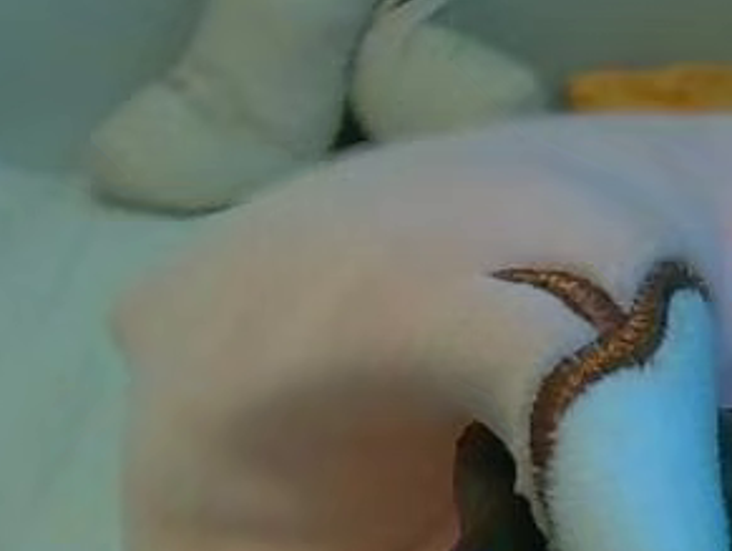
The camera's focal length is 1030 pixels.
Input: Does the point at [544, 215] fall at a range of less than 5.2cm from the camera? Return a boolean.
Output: false
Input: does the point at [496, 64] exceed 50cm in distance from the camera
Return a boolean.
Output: true
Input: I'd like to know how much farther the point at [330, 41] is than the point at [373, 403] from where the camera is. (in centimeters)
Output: 88.6cm
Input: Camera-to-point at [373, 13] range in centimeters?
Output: 98.5cm
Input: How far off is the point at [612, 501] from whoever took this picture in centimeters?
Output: 5.9cm
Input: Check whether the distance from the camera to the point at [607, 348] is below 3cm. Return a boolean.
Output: false
